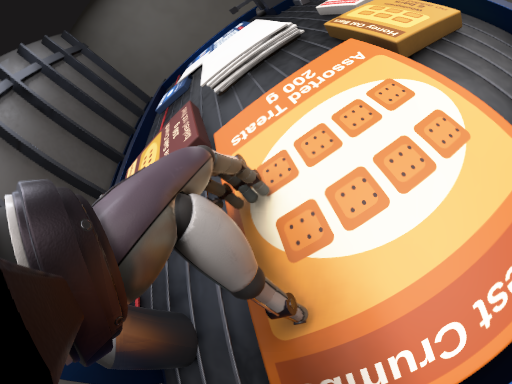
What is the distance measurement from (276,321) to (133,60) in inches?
134.14

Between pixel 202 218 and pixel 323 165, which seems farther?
pixel 323 165

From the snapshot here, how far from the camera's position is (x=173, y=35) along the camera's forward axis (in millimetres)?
2110

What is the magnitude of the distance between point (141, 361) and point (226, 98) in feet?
2.155

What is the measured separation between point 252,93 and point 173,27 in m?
2.775

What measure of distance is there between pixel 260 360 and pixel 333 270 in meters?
0.158

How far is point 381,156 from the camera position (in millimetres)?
166

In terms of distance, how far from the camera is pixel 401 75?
18.5 cm

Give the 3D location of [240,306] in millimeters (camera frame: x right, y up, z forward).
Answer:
(-21, -154, 244)

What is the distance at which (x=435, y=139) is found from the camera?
135mm

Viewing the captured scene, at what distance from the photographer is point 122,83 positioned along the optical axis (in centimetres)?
181.0

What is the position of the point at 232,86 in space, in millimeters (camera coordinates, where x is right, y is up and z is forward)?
(-75, 337, 590)

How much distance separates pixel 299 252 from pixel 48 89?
2.033 metres

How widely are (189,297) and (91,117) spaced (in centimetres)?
177.8

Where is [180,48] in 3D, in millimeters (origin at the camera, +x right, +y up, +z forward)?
(-1085, 2063, 2288)

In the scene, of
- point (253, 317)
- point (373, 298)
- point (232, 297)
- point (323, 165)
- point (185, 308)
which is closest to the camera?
point (373, 298)

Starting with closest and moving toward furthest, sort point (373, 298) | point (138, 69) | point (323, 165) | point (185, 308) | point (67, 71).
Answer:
point (373, 298)
point (323, 165)
point (185, 308)
point (67, 71)
point (138, 69)

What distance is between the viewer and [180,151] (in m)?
0.106

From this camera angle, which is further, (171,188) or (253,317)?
(253,317)

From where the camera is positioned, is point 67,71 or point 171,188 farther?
point 67,71

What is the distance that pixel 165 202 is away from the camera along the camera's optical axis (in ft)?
0.238

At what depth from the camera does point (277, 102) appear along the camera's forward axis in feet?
1.002

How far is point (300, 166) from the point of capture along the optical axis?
0.220 meters
